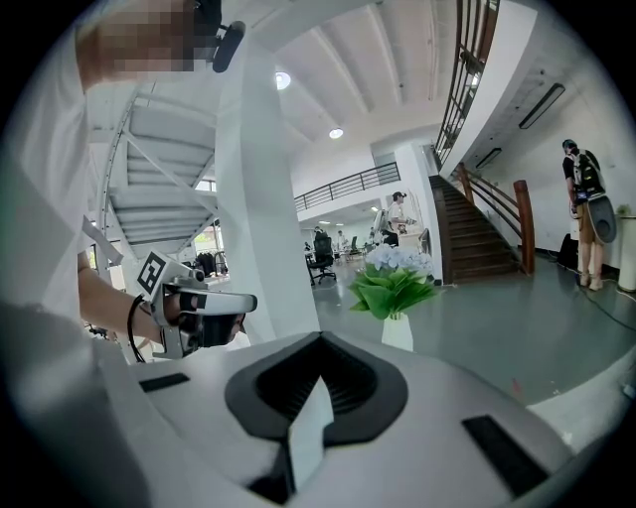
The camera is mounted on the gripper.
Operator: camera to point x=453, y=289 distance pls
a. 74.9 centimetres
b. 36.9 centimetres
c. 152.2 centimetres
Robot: c
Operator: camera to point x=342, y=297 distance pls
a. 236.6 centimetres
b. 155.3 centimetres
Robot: a
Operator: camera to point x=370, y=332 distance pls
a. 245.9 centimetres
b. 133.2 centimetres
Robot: b
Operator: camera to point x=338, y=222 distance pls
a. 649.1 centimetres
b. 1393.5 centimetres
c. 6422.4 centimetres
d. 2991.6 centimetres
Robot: a
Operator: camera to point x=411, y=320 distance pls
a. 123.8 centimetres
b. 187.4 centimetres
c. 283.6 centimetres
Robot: a
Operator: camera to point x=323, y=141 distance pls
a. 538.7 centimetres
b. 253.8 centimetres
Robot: a
